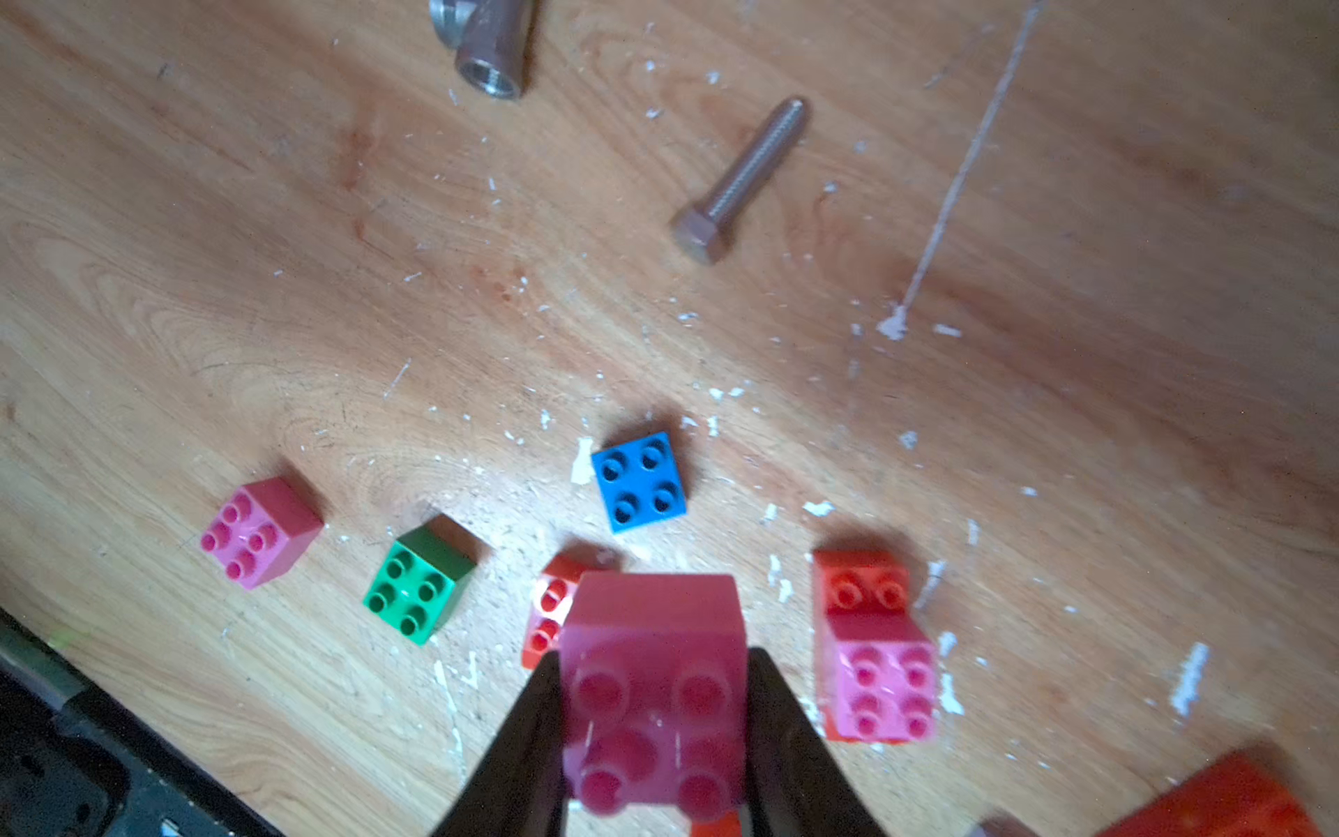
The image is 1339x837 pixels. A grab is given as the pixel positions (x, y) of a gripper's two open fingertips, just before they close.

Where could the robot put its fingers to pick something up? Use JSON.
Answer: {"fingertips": [[379, 544], [478, 617]]}

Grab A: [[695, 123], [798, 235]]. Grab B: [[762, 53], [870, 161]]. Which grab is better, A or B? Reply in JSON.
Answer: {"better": "A", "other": "slips"}

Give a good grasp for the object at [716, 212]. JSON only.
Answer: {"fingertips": [[714, 148], [780, 211]]}

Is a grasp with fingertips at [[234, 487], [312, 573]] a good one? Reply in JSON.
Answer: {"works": true}

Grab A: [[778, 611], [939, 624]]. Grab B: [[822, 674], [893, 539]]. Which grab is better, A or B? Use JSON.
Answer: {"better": "A", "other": "finger_hits_object"}

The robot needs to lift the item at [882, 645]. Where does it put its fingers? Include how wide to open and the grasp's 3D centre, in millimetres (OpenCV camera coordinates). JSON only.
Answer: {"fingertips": [[768, 610], [951, 633]], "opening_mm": 70, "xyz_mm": [80, 79, 186]}

